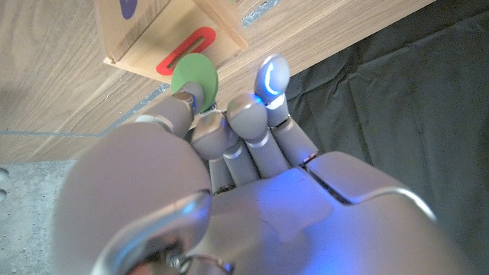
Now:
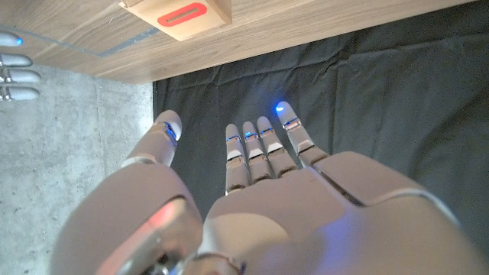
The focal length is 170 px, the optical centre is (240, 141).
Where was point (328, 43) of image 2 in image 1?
[330, 62]
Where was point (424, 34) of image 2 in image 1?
[431, 25]
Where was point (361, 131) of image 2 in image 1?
[400, 139]
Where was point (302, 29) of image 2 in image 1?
[304, 54]
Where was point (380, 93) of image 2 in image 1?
[406, 94]
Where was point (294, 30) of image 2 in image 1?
[295, 58]
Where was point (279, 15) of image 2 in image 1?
[279, 46]
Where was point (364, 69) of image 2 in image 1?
[378, 76]
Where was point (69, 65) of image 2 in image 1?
[70, 154]
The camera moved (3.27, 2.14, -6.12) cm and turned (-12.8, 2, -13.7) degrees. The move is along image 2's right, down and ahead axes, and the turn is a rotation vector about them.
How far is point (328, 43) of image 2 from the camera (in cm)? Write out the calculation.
In image 1: (330, 62)
Lens distortion: small, but non-square pixels can throw off triangulation
Depth by eye ≈ 49.4 cm
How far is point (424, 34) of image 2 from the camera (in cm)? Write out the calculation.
In image 1: (431, 25)
Lens distortion: small, but non-square pixels can throw off triangulation
Depth by eye ≈ 41.9 cm
